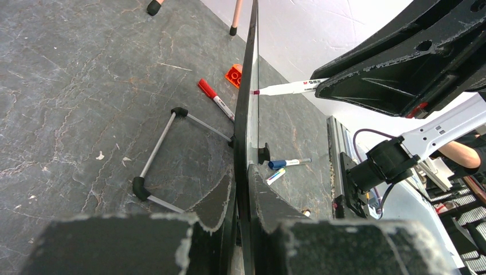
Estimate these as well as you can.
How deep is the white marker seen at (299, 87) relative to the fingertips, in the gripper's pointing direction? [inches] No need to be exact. 3 inches.
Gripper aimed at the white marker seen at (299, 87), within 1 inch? No.
